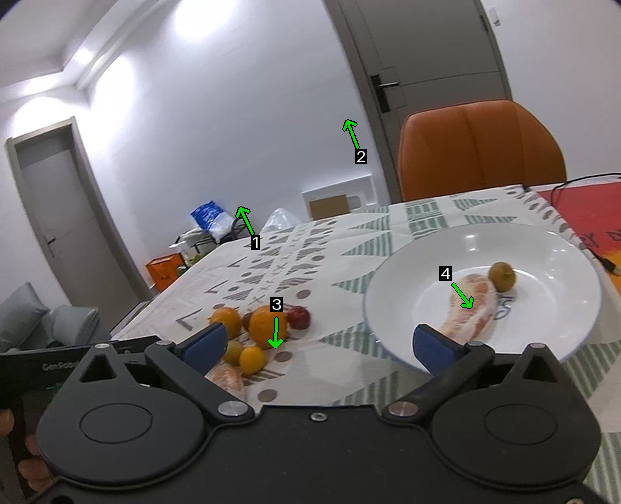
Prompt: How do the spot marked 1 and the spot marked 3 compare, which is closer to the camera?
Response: spot marked 3

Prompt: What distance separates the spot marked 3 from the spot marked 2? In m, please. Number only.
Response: 1.59

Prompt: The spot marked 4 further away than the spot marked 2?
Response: no

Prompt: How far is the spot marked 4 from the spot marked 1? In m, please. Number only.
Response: 2.01

